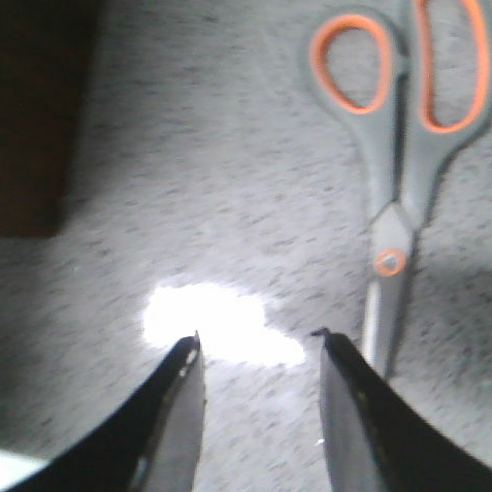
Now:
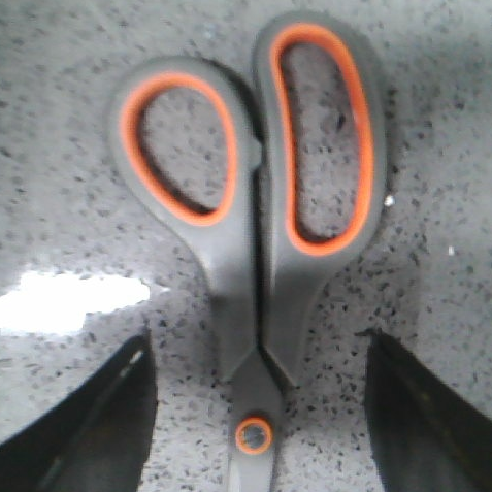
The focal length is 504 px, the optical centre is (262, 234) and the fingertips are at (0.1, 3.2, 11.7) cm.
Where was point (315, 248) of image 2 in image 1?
[440, 128]
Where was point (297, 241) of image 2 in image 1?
[427, 124]
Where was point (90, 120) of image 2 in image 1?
[291, 54]
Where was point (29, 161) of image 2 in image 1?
[250, 81]
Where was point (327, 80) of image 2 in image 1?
[455, 18]
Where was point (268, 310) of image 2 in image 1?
[403, 172]
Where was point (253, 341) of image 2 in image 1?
[391, 195]
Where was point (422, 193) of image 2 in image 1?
out of view
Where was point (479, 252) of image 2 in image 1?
out of view
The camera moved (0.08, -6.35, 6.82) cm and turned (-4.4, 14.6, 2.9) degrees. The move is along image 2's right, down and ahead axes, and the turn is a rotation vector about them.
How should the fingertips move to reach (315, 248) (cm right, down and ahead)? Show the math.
Match in image 1: (440, 128)
Lens distortion: small
Without the rotation = (440, 128) rotated by (4.4, -14.6, -2.9) degrees = (301, 88)
Shift in y = 88 - 248 = -160 px
Pixels from centre = 88 - 234 = -146 px
Depth = (focal length · move down - pixels from centre · move ahead) / shift = (504 · (-6.35) - (-146) · 6.82) / (-160) = (-3200.4 - (-995.72)) / (-160) = -2204.68 / (-160) = 13.8 cm
Right of the camera = (x - centre x) · depth / focal length = (315 - 262) · 13.8 / 504 = 1.5 cm
Down from the camera = (y - centre y) · depth / focal length = (248 - 234) · 13.8 / 504 = 0.4 cm
From the fingertips = (right, down, depth) - fingertips = (1.5, 0.4, 13.8) - (0.1, 3.2, 11.7) = (1.4, -2.8, 2.1) cm
Between the fingers? no
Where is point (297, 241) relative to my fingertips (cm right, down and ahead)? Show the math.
Match in image 1: (427, 124)
Lens distortion: small
Without the rotation = (427, 124) rotated by (4.4, -14.6, -2.9) degrees = (288, 84)
Shift in y = 84 - 241 = -157 px
Pixels from centre = 84 - 234 = -150 px
Depth = (focal length · move down - pixels from centre · move ahead) / shift = (504 · (-6.35) - (-150) · 6.82) / (-157) = (-3200.4 - (-1023)) / (-157) = -2177.4 / (-157) = 13.9 cm
Right of the camera = (x - centre x) · depth / focal length = (297 - 262) · 13.9 / 504 = 1.0 cm
Down from the camera = (y - centre y) · depth / focal length = (241 - 234) · 13.9 / 504 = 0.2 cm
From the fingertips = (right, down, depth) - fingertips = (1.0, 0.2, 13.9) - (0.1, 3.2, 11.7) = (0.9, -3.0, 2.2) cm
Between the fingers? no
